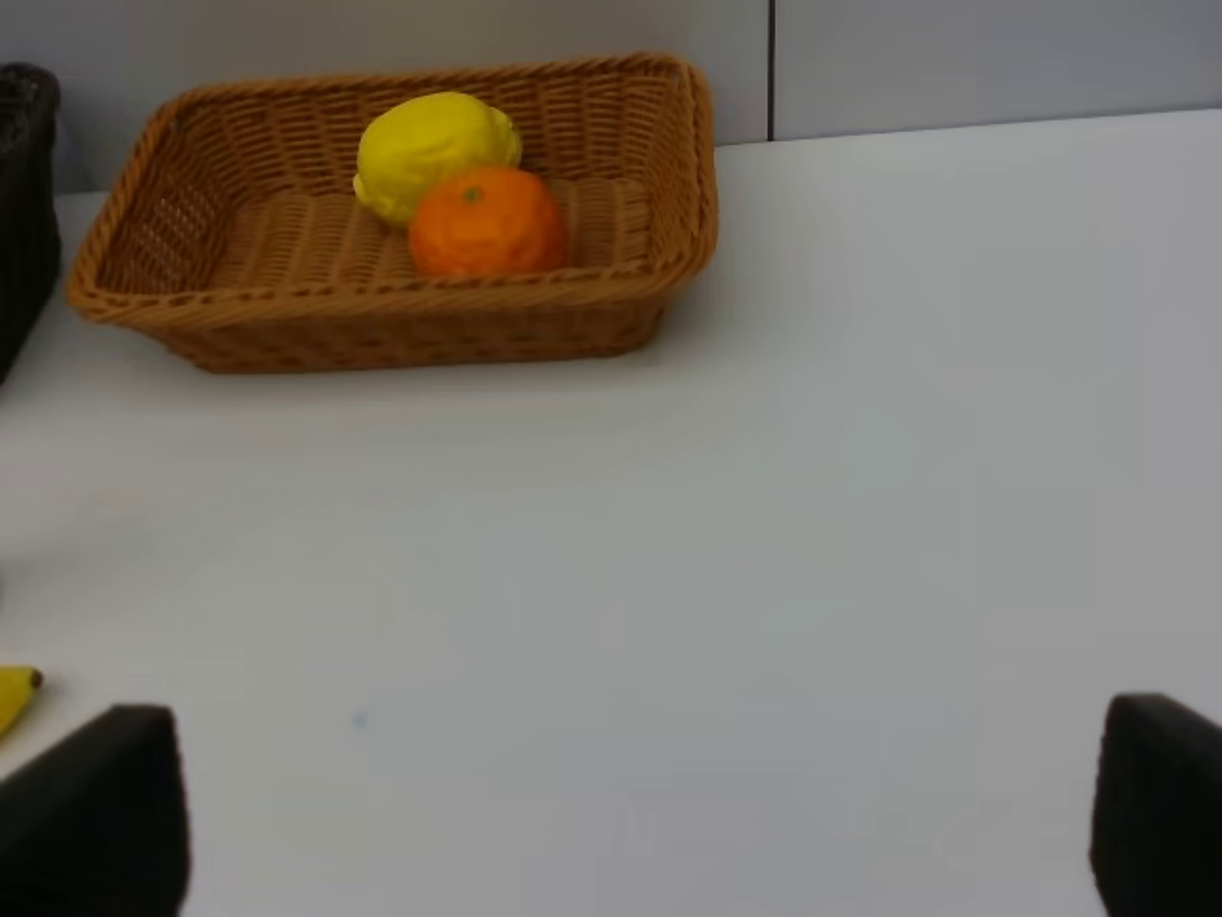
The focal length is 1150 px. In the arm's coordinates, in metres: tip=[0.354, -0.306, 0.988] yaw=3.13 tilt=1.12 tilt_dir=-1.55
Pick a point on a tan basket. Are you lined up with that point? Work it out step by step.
Tan basket: pixel (380, 323)
Spot straight below the gripper: below the picture
Offset right in the picture ~ -0.127 m
Offset up in the picture ~ 0.349 m
Picture right, in the arm's axes = (cos(yaw), sin(yaw)) = (cos(3.13), sin(3.13)) = (-1.000, 0.012)
Picture up, in the arm's axes = (-sin(yaw), cos(yaw)) = (-0.012, -1.000)
Move = offset right * picture right + offset up * picture up = -0.127 * (-1.000, 0.012) + 0.349 * (-0.012, -1.000) = (0.123, -0.351) m
Target = tip + move = (0.354, -0.306) + (0.123, -0.351) = (0.477, -0.657) m
Distance to move = sqrt(0.123**2 + (-0.351)**2) = 0.372 m
Lined up (within 0.02 m)? 0.372 >= 0.02, so no
